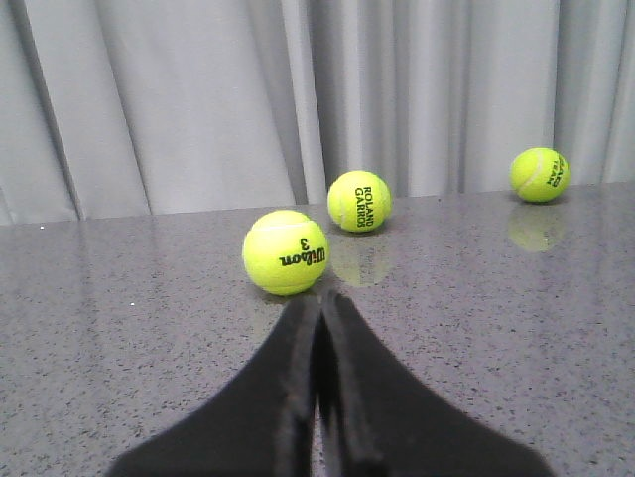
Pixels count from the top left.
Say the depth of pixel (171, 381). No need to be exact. 0.29 m
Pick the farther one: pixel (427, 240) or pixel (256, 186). Pixel (256, 186)
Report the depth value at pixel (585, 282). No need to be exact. 0.38 m
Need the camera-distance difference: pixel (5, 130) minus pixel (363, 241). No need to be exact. 0.12 m
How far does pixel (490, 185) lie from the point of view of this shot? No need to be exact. 0.67 m
